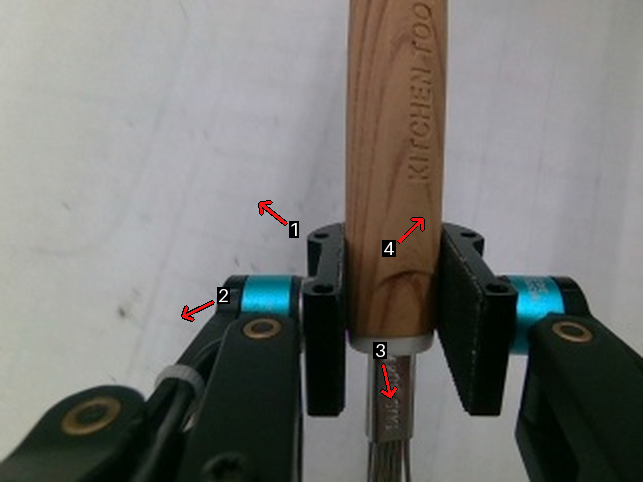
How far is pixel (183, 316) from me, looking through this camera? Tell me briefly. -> Close to 18.5 centimetres.
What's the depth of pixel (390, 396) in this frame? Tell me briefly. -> Estimated at 9.0 centimetres.
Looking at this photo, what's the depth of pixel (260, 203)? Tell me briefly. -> Close to 19.3 centimetres.
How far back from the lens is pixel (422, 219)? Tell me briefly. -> It's roughly 8.0 centimetres from the lens.
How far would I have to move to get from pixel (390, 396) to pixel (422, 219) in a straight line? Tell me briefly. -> I'd say 3.8 centimetres.
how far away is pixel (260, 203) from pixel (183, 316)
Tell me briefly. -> Straight line: 5.7 centimetres.
